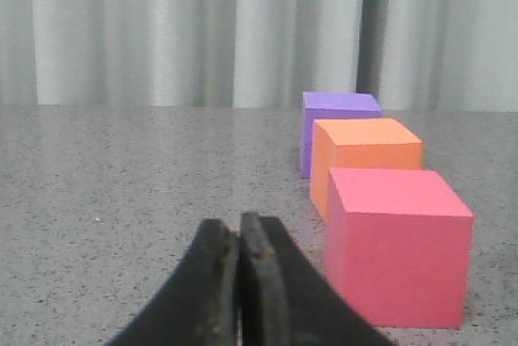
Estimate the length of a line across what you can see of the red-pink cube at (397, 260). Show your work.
True span ≈ 8.1 cm
Opposite edges: (395, 325), (402, 170)
Apparent span = sqrt((402 - 395)^2 + (325 - 170)^2) = 155 px
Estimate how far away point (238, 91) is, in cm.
72.1
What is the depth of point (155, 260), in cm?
35.6
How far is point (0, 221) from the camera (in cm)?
40.5
